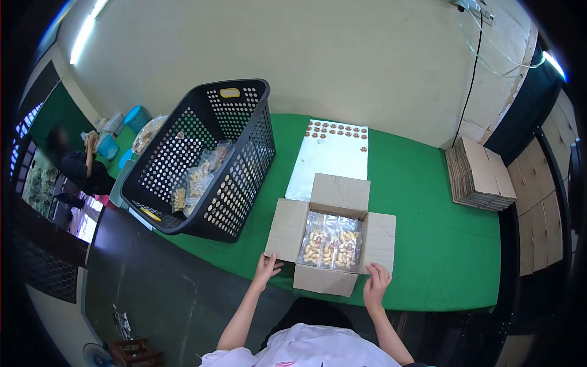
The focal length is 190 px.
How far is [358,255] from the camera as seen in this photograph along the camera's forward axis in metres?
0.550

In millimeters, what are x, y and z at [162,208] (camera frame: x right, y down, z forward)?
(-542, 89, 612)

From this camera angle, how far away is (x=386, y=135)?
2.822ft

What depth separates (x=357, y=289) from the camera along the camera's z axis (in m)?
0.504

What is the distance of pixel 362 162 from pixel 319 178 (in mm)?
276

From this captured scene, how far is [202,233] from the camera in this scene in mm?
429

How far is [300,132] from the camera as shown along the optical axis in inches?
35.20

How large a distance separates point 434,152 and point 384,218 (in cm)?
60.5

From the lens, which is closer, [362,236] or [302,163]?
[362,236]

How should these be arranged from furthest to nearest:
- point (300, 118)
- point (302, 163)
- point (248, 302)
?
point (300, 118), point (302, 163), point (248, 302)

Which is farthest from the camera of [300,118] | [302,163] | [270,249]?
[300,118]

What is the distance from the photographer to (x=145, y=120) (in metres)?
1.238

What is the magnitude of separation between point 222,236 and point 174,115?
1.776ft

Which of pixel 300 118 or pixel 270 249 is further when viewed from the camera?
pixel 300 118

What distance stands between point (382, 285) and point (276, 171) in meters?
0.599

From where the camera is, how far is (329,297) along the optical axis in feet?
1.758

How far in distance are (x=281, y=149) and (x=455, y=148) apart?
0.936 meters

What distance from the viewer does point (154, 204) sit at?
577 millimetres

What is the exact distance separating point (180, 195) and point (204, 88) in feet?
1.555

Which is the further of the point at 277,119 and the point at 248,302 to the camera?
the point at 277,119

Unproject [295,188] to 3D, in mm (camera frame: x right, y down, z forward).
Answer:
(-6, 7, 757)

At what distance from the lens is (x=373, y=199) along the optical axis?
70.8cm

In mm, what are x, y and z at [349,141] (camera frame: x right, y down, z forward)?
(247, -213, 846)
